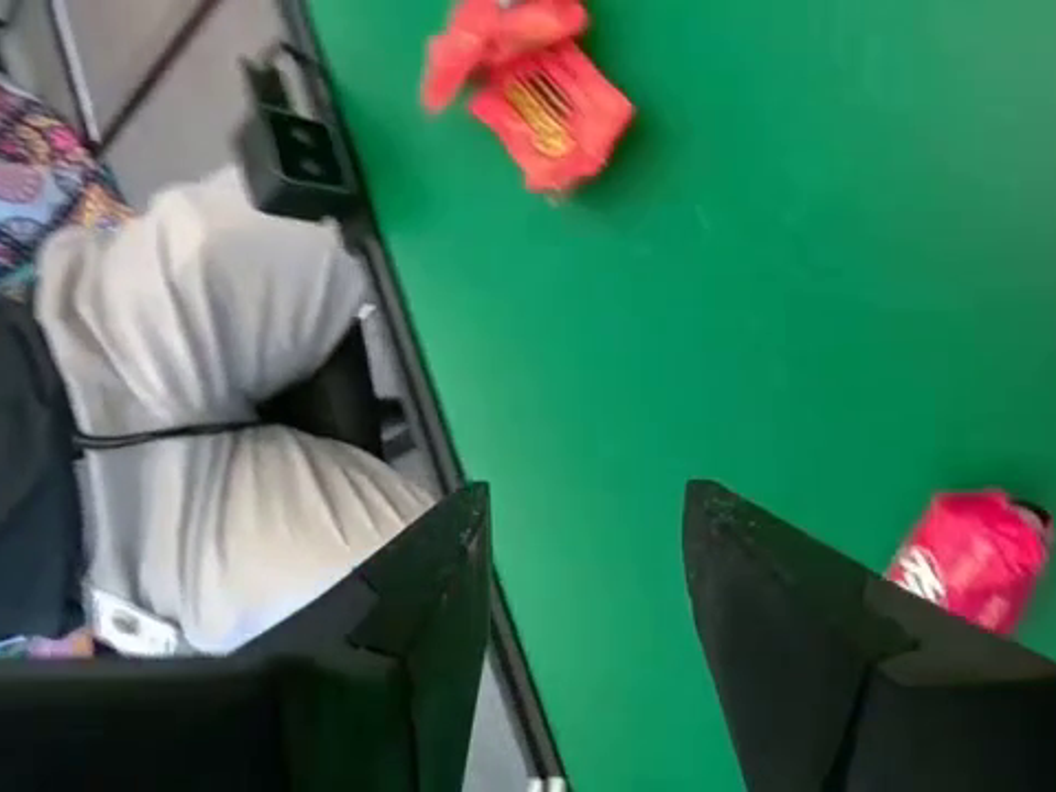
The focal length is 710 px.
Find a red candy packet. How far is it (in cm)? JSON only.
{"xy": [973, 557], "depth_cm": 20.3}
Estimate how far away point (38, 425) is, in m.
0.704
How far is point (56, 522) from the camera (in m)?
0.713
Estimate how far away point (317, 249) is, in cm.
68.1
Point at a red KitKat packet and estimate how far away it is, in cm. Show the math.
Pixel: (548, 102)
Endpoints: (507, 149), (605, 77)
Size in the image = √((605 - 507)² + (149 - 77)²) = 122 px
Real size ≈ 4.8 cm
Distance = focal length · real size / size in the image = 710 · 4.8 / 122 = 27.9 cm
